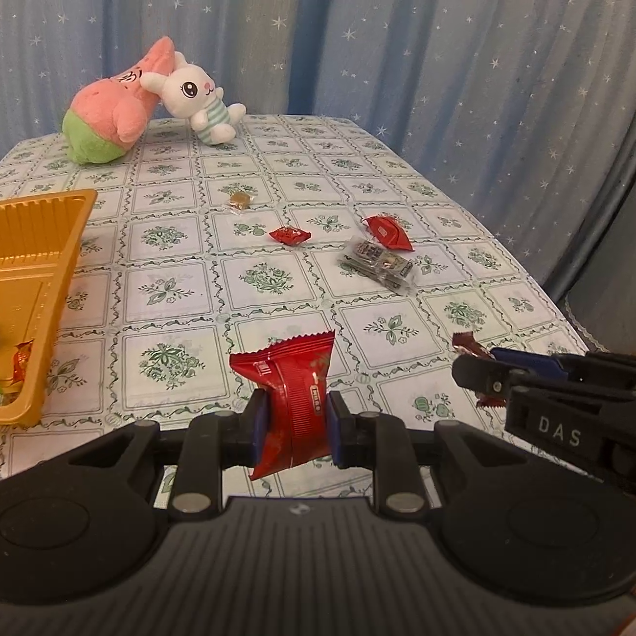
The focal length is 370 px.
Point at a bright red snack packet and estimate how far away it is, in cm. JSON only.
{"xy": [288, 235], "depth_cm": 40.7}
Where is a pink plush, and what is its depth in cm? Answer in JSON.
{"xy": [108, 113], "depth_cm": 43.7}
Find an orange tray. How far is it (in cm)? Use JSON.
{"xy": [3, 261], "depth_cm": 32.8}
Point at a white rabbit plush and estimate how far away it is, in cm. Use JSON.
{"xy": [190, 96], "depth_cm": 50.1}
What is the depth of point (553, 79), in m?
0.74
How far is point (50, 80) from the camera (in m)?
0.65
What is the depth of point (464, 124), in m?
0.84
